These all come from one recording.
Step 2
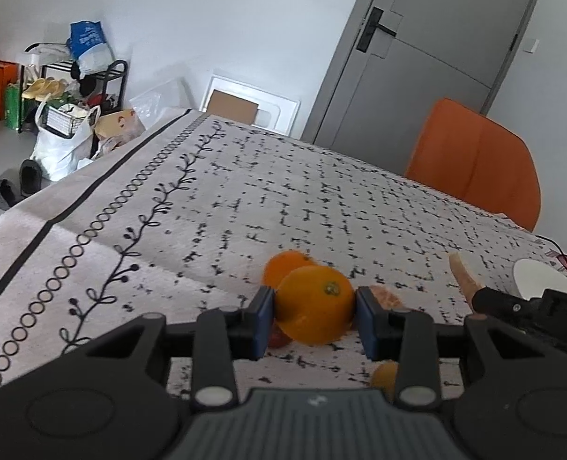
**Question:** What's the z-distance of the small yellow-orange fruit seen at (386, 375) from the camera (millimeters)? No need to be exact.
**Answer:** 193 mm

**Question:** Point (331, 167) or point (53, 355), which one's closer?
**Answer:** Point (53, 355)

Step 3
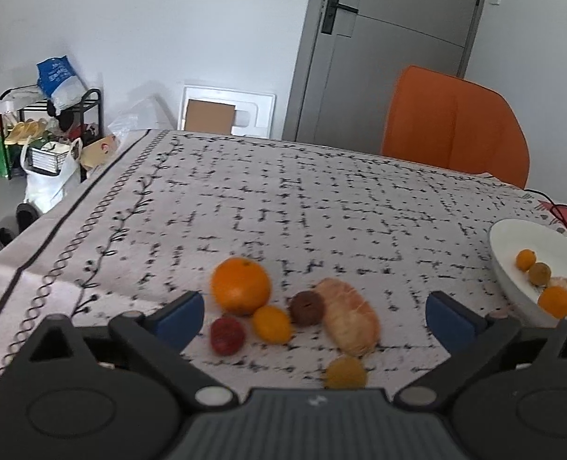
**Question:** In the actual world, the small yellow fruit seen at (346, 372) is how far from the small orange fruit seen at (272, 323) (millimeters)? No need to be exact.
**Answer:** 58 mm

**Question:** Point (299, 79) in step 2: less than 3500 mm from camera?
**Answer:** Yes

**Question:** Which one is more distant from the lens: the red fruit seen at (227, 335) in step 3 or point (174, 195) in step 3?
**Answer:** Point (174, 195) in step 3

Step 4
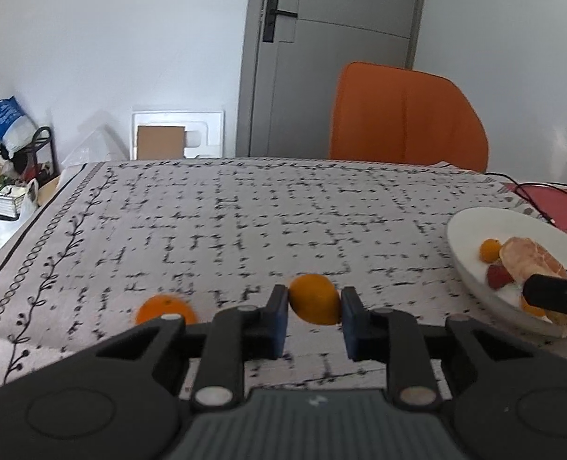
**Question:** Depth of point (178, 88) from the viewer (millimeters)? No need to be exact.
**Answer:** 1538 mm

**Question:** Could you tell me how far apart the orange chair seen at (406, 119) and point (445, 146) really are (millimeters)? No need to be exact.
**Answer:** 129 mm

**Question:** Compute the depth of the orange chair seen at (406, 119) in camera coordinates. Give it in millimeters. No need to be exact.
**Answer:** 825 mm

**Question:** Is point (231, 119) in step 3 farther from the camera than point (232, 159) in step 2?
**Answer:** Yes

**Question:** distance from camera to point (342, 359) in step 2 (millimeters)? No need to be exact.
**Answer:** 219 mm

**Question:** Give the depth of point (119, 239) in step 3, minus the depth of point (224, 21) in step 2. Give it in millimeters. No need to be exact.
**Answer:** -1179 mm

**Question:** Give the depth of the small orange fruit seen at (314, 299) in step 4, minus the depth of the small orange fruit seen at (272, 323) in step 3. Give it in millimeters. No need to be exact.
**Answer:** -78 mm

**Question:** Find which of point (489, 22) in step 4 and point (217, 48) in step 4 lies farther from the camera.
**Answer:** Point (217, 48) in step 4

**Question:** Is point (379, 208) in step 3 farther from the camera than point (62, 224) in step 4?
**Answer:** Yes

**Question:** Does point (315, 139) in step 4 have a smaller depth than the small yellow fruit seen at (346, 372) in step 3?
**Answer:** No

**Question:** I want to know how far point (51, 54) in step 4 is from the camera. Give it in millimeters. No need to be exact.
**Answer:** 1300 mm

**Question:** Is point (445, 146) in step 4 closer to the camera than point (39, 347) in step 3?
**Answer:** No

